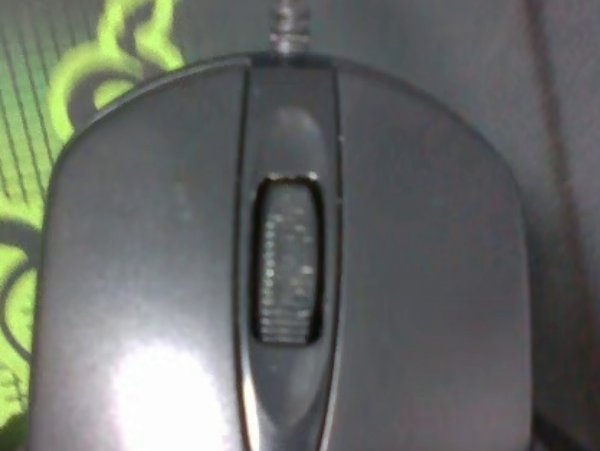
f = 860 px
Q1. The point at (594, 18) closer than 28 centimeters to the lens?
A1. Yes

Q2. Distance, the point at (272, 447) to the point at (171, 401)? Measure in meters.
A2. 0.013 meters

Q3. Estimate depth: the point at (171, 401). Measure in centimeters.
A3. 10.1 centimeters

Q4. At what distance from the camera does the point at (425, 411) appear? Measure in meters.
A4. 0.106 meters

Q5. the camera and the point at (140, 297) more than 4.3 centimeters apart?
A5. Yes

